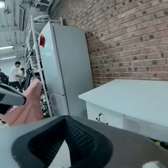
> Give me the depth of the point at x=142, y=107. (in cm)
40.3
> At what distance from the camera does the point at x=58, y=71 appear? (in cm)
86.2
> Which one is closer up, the point at x=40, y=36 or the point at x=86, y=22?
point at x=40, y=36
> From where this photo was taken, how far away is the point at x=78, y=78? (in cm)
106.8
> closer to camera: the point at x=103, y=73 or the point at x=35, y=91?
point at x=35, y=91
